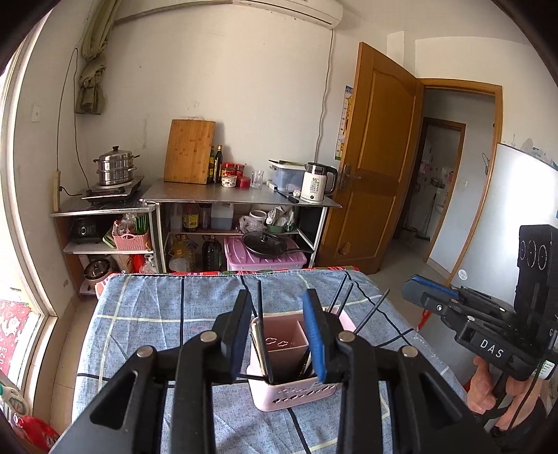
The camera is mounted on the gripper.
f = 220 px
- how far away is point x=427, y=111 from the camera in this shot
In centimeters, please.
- 213.1cm
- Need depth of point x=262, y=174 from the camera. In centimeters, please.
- 149.2cm
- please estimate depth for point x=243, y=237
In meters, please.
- 1.433m
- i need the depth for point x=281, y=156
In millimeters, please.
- 1552mm
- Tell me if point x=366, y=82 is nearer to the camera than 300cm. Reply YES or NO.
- YES
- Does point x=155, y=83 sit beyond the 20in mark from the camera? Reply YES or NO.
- YES
